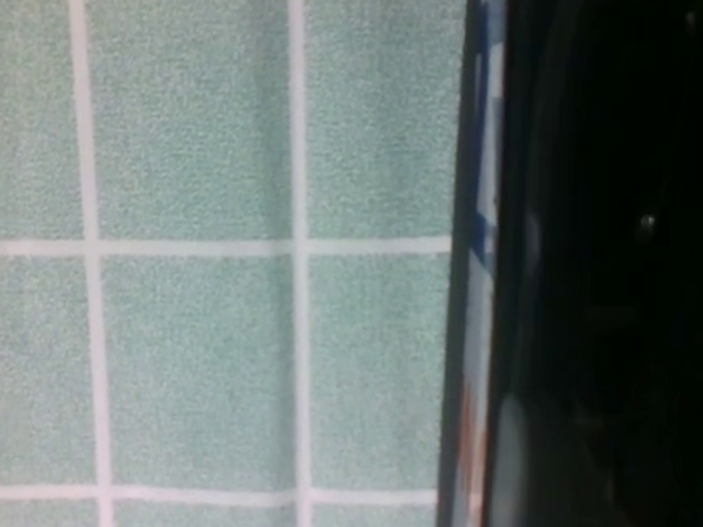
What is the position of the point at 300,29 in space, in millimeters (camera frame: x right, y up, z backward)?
(-9, 41, -169)

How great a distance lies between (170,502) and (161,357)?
2.9 centimetres

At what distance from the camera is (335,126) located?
17.1 cm

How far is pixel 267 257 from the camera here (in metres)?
0.175

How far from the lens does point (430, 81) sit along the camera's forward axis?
0.556ft

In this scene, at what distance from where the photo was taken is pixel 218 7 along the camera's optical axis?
0.168m

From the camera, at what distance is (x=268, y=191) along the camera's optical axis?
173 millimetres

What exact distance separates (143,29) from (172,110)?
15 mm

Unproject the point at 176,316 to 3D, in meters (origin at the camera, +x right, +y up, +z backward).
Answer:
(-0.032, -0.010, -0.177)

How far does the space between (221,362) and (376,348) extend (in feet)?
0.095

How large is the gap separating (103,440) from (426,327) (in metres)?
0.065

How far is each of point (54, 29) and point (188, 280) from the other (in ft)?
0.164

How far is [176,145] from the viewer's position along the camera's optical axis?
0.172 metres

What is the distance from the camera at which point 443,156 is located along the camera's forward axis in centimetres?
17.1

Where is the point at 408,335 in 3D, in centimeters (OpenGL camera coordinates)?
(1.0, -1.3, -17.6)

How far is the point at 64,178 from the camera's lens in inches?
6.85

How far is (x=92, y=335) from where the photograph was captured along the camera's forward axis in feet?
0.586

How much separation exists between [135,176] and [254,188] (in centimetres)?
2.2
